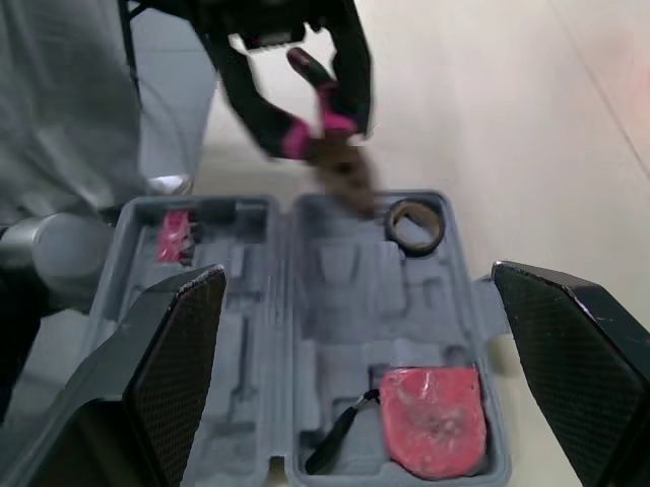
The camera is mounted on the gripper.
Is the pink tape measure near [432, 420] nearer the camera than the tape roll near [416, 226], or is it the reverse?
Answer: The pink tape measure.
Judging from the image, how far is the pink tape measure near [432, 420] from the tape roll near [416, 226] (centimeters)?
Answer: 13.8 centimeters.
Point [599, 386] nearer to the lens than point [195, 24]? True or false?
Answer: True.
